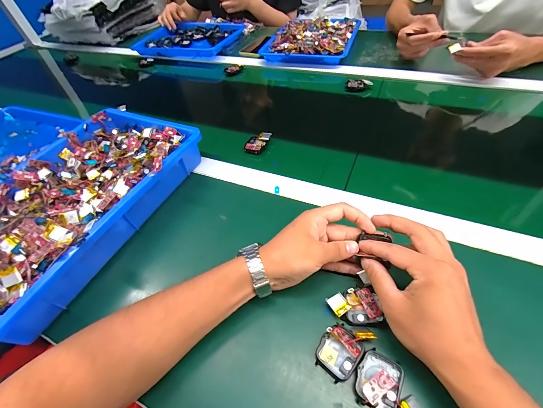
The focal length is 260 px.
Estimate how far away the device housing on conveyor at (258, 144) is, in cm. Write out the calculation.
Endpoints: (262, 132), (251, 154)
Real size ≈ 4.8 cm
Size in pixels = sqrt((262 - 251)^2 + (154 - 132)^2) = 25 px
Depth = focal length * real size / size in pixels = 260 * 4.8 / 25 = 49.9 cm
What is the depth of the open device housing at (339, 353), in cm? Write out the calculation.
Endpoints: (351, 332), (327, 371)
Real size ≈ 4.6 cm
Size in pixels = sqrt((351 - 327)^2 + (371 - 332)^2) = 46 px
Depth = focal length * real size / size in pixels = 260 * 4.6 / 46 = 26.0 cm
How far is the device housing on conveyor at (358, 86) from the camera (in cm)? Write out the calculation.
Endpoints: (345, 84), (373, 85)
Real size ≈ 6.6 cm
Size in pixels = sqrt((373 - 345)^2 + (85 - 84)^2) = 28 px
Depth = focal length * real size / size in pixels = 260 * 6.6 / 28 = 61.3 cm
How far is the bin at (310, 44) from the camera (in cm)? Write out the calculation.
Endpoints: (263, 45), (352, 45)
Real size ≈ 26.1 cm
Size in pixels = 352 - 263 = 89 px
Depth = focal length * real size / size in pixels = 260 * 26.1 / 89 = 76.2 cm
